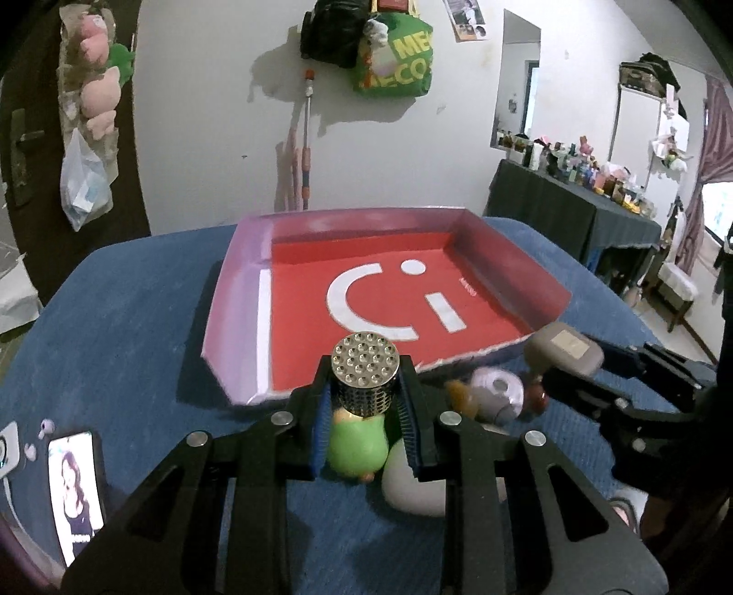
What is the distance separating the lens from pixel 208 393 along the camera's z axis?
0.196 meters

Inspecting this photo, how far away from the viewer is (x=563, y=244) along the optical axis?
101.9 centimetres

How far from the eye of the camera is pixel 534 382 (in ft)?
0.670

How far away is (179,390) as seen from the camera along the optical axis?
193 millimetres

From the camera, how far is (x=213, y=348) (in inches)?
6.21

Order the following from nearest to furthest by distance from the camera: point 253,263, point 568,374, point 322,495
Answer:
point 568,374, point 322,495, point 253,263

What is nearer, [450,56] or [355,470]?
[355,470]

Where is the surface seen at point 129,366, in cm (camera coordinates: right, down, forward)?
(-22.9, 7.2, 19.9)

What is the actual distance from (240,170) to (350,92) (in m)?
0.582

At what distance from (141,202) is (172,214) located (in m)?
0.175

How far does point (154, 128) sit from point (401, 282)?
4.159 ft

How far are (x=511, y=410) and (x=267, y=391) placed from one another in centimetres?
19.3

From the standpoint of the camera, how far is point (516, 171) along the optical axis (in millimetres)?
1236

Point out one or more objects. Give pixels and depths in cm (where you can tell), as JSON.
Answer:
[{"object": "blue textured table cover", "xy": [119, 320]}, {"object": "studded metal cylinder", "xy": [365, 380], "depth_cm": 9.9}, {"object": "green toy", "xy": [355, 446], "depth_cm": 15.0}, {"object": "lit phone", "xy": [76, 494]}, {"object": "shallow pink-walled box", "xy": [238, 293]}]

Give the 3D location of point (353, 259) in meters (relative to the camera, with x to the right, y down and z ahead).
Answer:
(-0.014, -0.044, 0.372)

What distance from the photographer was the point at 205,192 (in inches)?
42.43

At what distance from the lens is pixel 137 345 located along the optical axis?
222 mm

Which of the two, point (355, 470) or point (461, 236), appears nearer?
point (355, 470)
